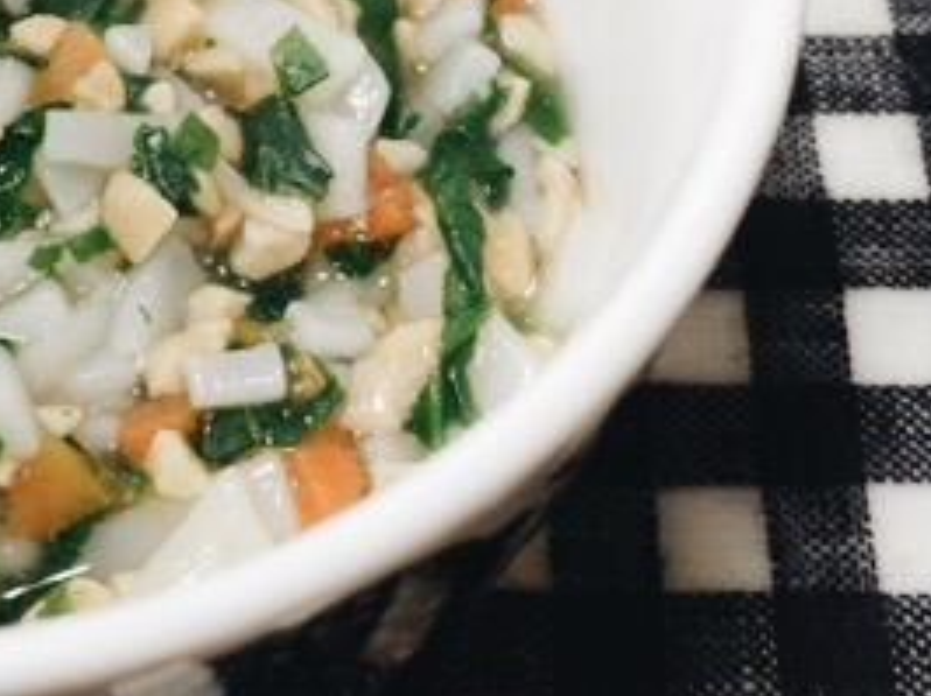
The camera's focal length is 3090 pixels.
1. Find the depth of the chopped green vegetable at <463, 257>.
21.1 centimeters
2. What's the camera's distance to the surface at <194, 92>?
22.2 centimeters
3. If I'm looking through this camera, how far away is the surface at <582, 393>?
16.8 centimeters
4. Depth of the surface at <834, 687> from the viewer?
20.3 centimeters
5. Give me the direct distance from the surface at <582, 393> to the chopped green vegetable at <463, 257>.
4.3 centimeters
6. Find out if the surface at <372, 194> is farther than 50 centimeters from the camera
no
